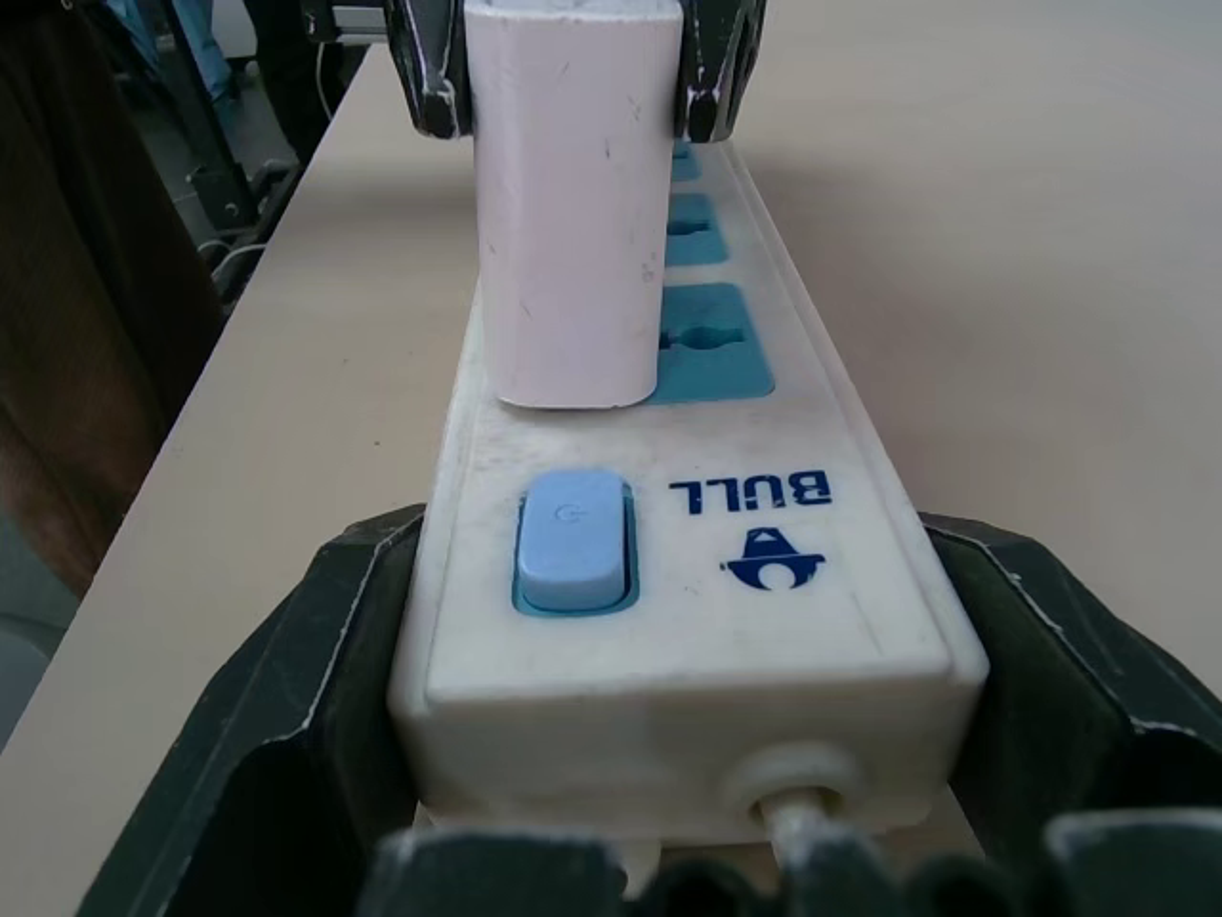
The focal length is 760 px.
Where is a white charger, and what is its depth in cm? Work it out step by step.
Pixel: (568, 203)
Endpoints: (478, 204), (669, 204)
Size in the image = 669 - 478 = 191 px
Physical size ≈ 2.3 cm
Distance from the camera = focal length × physical size / size in the image = 760 × 2.3 / 191 = 9.2 cm
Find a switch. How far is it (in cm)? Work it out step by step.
Pixel: (575, 541)
Endpoints: (520, 540), (625, 540)
Size in the image = 625 - 520 = 105 px
Physical size ≈ 1.1 cm
Distance from the camera = focal length × physical size / size in the image = 760 × 1.1 / 105 = 8.0 cm
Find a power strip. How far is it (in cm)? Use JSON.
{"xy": [764, 572], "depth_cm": 7.7}
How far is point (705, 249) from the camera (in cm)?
13.8
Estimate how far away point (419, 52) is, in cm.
8.4
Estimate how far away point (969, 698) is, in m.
0.068
